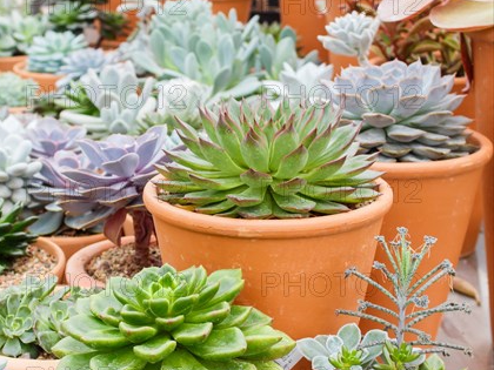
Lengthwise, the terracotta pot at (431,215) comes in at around 6 inches.
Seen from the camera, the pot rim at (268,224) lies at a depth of 35 inches.
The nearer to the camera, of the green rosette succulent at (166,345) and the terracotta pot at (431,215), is the green rosette succulent.
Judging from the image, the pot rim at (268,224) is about 6 inches long.
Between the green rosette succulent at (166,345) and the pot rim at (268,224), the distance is 5 inches.
